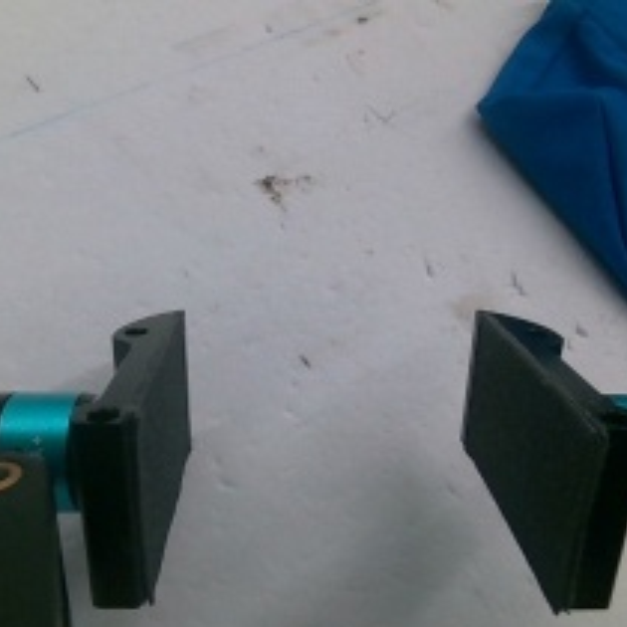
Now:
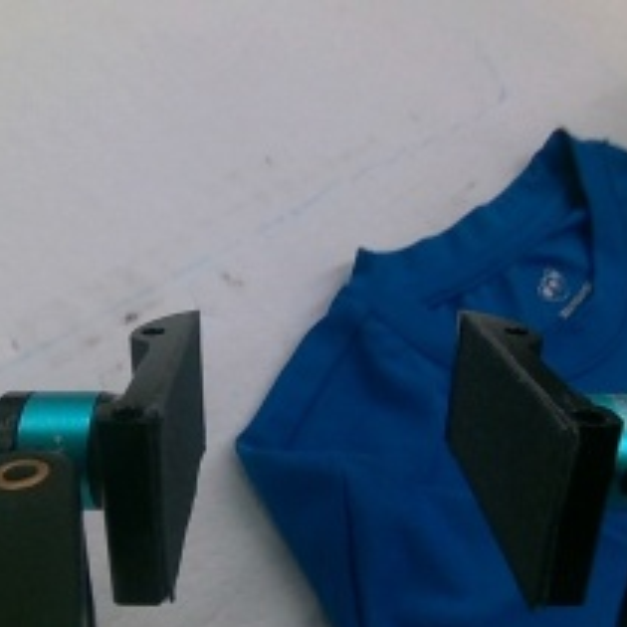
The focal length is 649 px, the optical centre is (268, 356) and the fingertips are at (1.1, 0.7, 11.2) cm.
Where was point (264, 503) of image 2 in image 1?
[505, 154]
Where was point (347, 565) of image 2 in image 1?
[603, 178]
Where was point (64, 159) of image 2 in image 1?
out of view
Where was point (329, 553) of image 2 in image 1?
[586, 173]
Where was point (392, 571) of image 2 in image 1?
out of view
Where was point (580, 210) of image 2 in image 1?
out of view
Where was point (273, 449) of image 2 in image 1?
[520, 92]
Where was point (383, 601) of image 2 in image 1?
out of view
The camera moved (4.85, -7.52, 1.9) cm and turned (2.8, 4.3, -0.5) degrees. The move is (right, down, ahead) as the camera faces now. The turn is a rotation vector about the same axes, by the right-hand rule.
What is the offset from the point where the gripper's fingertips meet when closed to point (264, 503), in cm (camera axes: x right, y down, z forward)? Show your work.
Same point in image 1: (505, 154)
Lens distortion: small
Without the rotation = (505, 154) rotated by (-2.8, -4.3, 0.5) degrees = (450, 194)
Disparity in y = 194 - 503 = -309 px
Pixels from centre = 194 - 356 = -162 px
Depth = (focal length * move down - pixels from centre * move ahead) / disparity = (649 * (-7.52) - (-162) * 1.9) / (-309) = (-4880.48 - (-307.8)) / (-309) = -4572.68 / (-309) = 14.8 cm
Right of the camera = (x - centre x) * depth / focal length = (264 - 268) * 14.8 / 649 = -0.1 cm
Down from the camera = (y - centre y) * depth / focal length = (503 - 356) * 14.8 / 649 = 3.4 cm
From the fingertips = (right, down, depth) - fingertips = (-0.1, 3.4, 14.8) - (1.1, 0.7, 11.2) = (-1.2, 2.7, 3.6) cm
Between the fingers? no
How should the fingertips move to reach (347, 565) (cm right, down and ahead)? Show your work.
Same point in image 1: (603, 178)
Lens distortion: small
Without the rotation = (603, 178) rotated by (-2.8, -4.3, 0.5) degrees = (541, 220)
Disparity in y = 220 - 565 = -345 px
Pixels from centre = 220 - 356 = -136 px
Depth = (focal length * move down - pixels from centre * move ahead) / disparity = (649 * (-7.52) - (-136) * 1.9) / (-345) = (-4880.48 - (-258.4)) / (-345) = -4622.08 / (-345) = 13.4 cm
Right of the camera = (x - centre x) * depth / focal length = (347 - 268) * 13.4 / 649 = 1.6 cm
Down from the camera = (y - centre y) * depth / focal length = (565 - 356) * 13.4 / 649 = 4.3 cm
From the fingertips = (right, down, depth) - fingertips = (1.6, 4.3, 13.4) - (1.1, 0.7, 11.2) = (0.5, 3.6, 2.2) cm
Between the fingers? no
